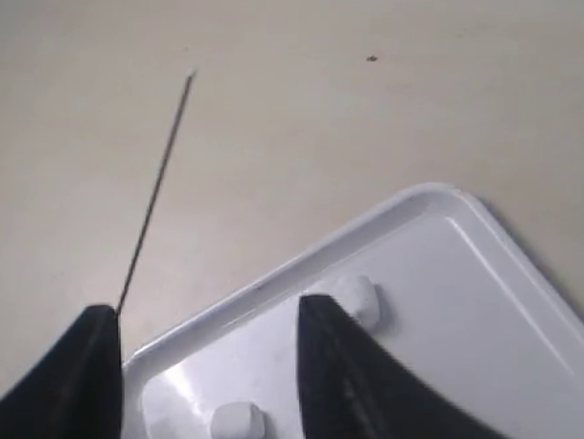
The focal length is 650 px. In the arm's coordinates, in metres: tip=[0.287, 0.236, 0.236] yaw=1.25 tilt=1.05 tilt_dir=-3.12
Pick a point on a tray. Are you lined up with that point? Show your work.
Tray: at (517, 331)
Where the gripper would land if lowered straight down: below the picture
Gap right in the picture ≈ 0.043 m
Gap up in the picture ≈ 0.085 m
Picture right, in the arm's axes = (cos(yaw), sin(yaw)) = (cos(1.25), sin(1.25)) = (0.315, 0.949)
Picture up, in the arm's axes = (-sin(yaw), cos(yaw)) = (-0.949, 0.315)
Move = gap right · picture right + gap up · picture up = 0.043 · (0.315, 0.949) + 0.085 · (-0.949, 0.315) = (-0.067, 0.068) m
Target = tip + move = (0.287, 0.236) + (-0.067, 0.068) = (0.220, 0.304) m
Distance to move = √((-0.067)² + 0.068²) = 0.095 m
Lined up (within 0.02 m)? 0.095 ≥ 0.02, so no
